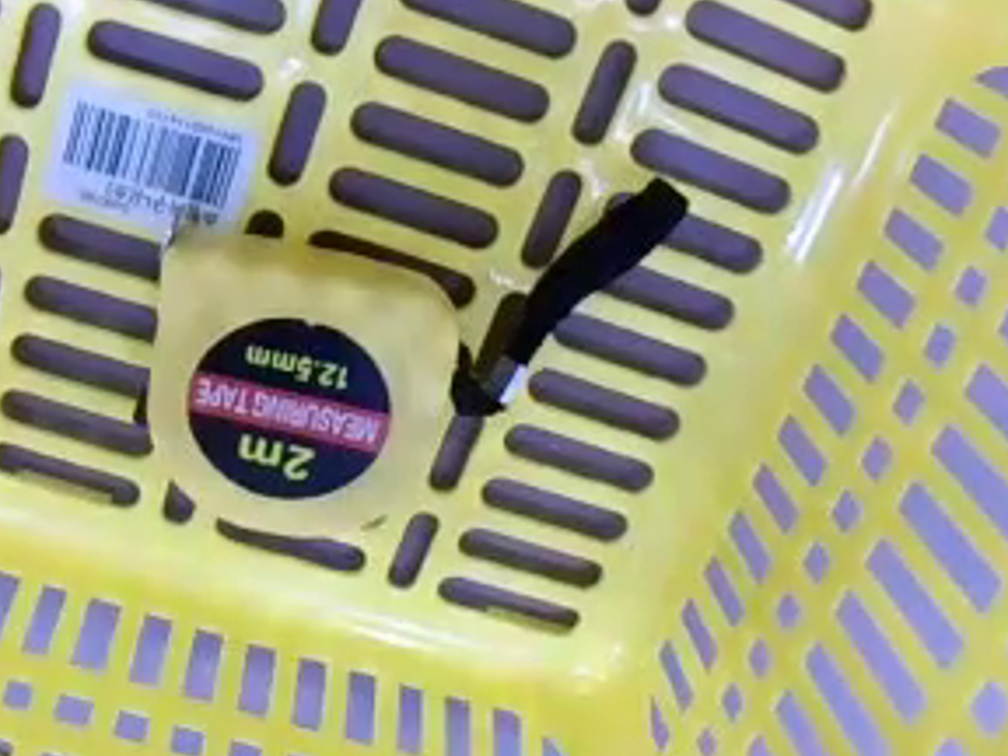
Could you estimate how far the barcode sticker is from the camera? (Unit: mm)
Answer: 261
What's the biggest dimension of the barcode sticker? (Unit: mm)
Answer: 41
